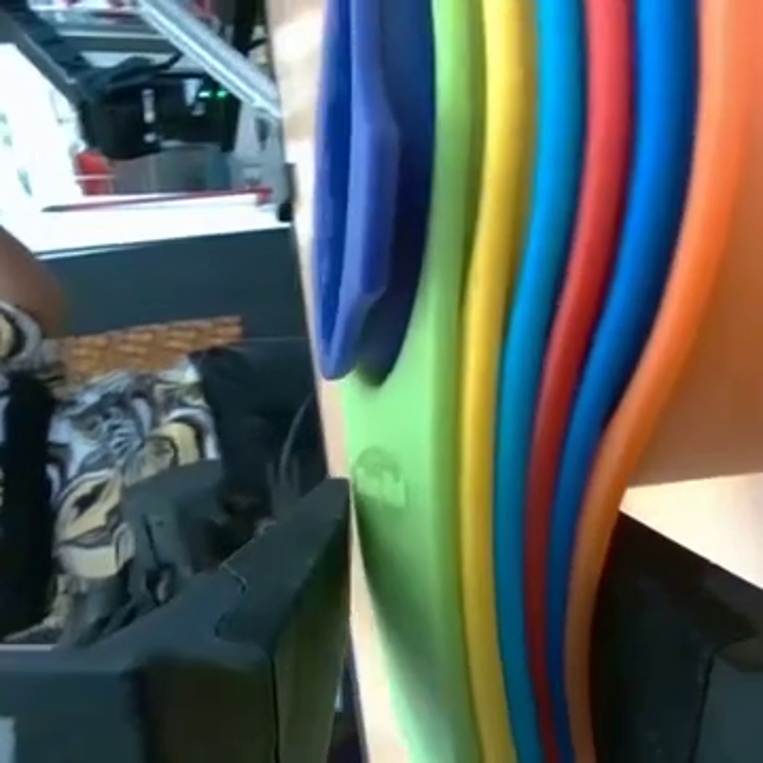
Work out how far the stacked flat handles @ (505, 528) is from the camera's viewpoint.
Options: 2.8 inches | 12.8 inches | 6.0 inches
2.8 inches
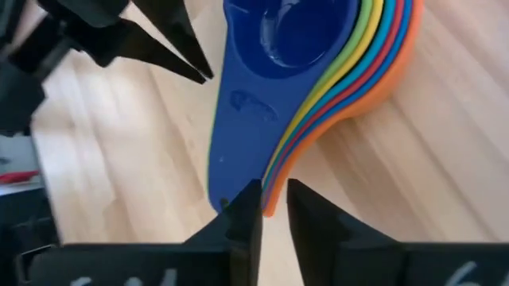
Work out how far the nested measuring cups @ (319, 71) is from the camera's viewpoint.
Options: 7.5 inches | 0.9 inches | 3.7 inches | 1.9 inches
3.7 inches
